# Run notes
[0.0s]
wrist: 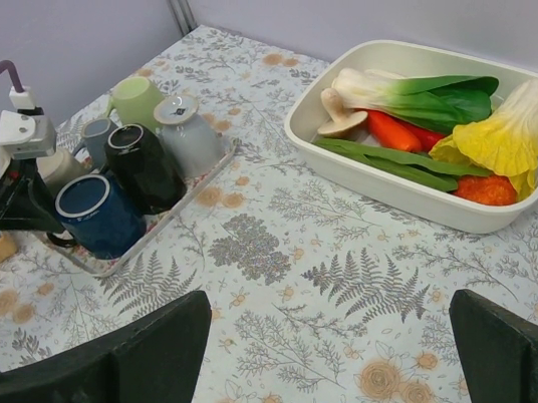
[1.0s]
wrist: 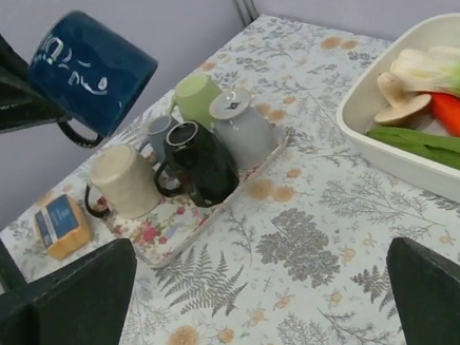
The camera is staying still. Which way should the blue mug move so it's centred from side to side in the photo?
right

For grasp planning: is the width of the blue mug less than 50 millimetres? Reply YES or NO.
NO

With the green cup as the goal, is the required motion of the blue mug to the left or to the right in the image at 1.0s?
right

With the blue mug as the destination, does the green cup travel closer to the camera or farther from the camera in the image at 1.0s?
closer

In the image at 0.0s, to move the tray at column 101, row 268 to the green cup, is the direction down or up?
up

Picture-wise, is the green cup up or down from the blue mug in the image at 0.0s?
up

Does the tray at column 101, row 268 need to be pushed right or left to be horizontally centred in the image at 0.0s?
right

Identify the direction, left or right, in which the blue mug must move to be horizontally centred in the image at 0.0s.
right

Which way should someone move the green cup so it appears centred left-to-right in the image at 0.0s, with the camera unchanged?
right

